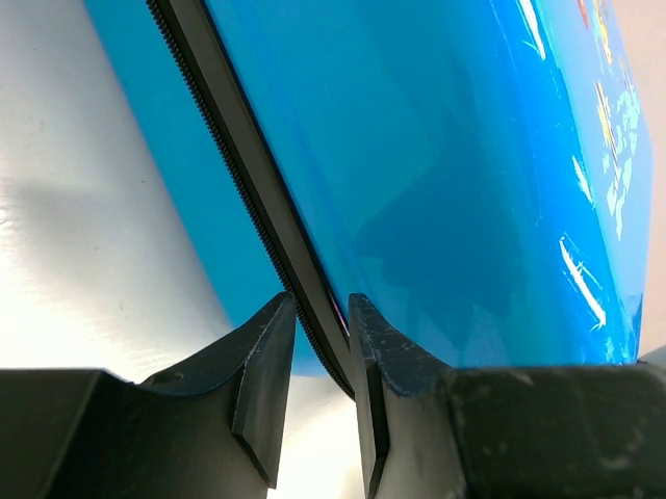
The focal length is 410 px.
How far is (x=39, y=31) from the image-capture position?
0.692 feet

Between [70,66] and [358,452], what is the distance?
343 mm

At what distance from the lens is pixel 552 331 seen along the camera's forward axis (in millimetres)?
133

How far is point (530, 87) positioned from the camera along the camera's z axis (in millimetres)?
116

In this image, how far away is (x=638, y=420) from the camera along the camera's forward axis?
0.031 meters

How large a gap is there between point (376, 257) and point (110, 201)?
0.528 ft

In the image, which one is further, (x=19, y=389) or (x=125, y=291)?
(x=125, y=291)

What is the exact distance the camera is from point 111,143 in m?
0.229

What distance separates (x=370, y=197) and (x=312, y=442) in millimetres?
239

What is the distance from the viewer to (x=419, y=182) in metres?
0.130

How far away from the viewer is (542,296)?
13.0 cm

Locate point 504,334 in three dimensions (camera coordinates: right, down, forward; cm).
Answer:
(5.7, 2.7, 13.8)

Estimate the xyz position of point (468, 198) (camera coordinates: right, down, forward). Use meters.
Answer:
(0.041, -0.018, 0.125)

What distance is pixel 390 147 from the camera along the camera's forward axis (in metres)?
0.130

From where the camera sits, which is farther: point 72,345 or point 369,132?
point 72,345

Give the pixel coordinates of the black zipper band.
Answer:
[240, 156]

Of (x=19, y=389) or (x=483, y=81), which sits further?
(x=483, y=81)

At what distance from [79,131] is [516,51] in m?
0.216
